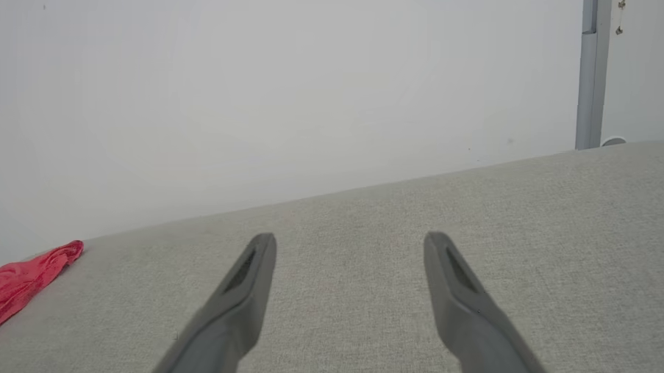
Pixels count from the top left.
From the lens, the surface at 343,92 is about 59cm away.
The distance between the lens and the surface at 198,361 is 7cm.
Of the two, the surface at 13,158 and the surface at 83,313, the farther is the surface at 13,158.
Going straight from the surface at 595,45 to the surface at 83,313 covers 78cm.
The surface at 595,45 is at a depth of 55cm.
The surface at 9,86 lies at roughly 65cm from the camera.
